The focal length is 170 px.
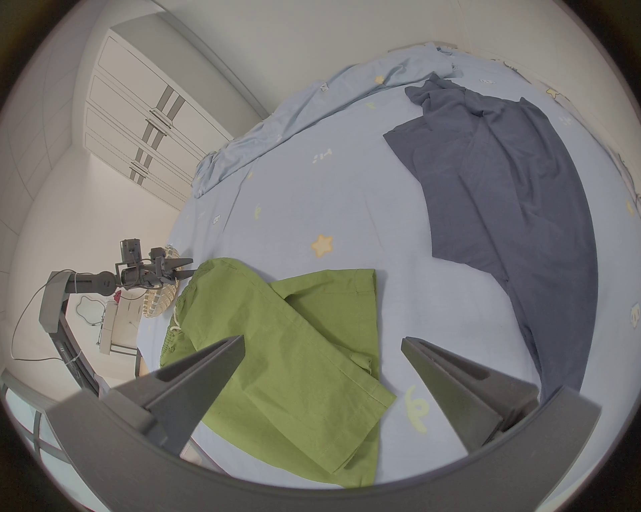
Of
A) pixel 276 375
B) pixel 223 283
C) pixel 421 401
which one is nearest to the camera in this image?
pixel 421 401

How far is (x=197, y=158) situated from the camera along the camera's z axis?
3.842 ft

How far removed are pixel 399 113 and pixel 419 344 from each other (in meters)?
0.458

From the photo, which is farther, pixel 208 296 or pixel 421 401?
pixel 208 296

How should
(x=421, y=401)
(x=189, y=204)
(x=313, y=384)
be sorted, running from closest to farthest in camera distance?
(x=421, y=401) < (x=313, y=384) < (x=189, y=204)

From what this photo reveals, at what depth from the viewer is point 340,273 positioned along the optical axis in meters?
0.202

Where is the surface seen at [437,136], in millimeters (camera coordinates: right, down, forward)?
(193, -197, 215)

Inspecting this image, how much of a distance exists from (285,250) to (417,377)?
9.84 inches

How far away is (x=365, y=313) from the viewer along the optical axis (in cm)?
17.5

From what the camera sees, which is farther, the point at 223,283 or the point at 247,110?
the point at 247,110

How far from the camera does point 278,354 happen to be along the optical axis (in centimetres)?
20.2

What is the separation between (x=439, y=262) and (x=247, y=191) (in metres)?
0.514

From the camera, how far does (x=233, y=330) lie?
0.233 metres

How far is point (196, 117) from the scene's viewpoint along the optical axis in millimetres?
838

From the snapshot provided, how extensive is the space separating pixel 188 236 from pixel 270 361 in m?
0.696

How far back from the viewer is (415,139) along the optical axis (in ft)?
0.787

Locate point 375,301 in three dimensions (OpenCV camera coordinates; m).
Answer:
(0.058, 0.048, 0.174)

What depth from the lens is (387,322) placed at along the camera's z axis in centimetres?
16.7

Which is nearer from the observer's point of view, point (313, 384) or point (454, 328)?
point (454, 328)

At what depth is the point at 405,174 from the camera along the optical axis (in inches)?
9.21

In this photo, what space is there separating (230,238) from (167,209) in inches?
93.14

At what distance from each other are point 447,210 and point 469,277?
0.273 feet

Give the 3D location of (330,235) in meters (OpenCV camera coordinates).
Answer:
(0.014, -0.030, 0.254)
